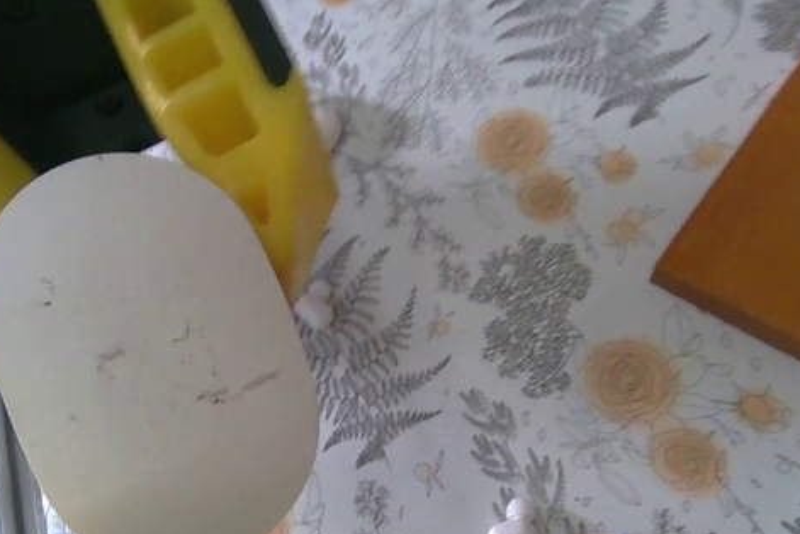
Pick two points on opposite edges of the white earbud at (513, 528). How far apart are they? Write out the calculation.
Actual span ≈ 1.9 cm
Endpoints: (491, 528), (537, 528)
Apparent span = 537 - 491 = 46 px
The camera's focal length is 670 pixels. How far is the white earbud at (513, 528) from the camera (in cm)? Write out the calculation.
Distance from the camera = focal length · actual span / apparent span = 670 · 1.9 / 46 = 27.7 cm
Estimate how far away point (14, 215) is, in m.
0.09
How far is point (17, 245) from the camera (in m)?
0.09
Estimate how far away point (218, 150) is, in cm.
11.2
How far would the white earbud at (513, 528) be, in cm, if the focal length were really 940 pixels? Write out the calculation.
Distance from the camera = focal length · actual span / apparent span = 940 · 1.9 / 46 = 38.8 cm
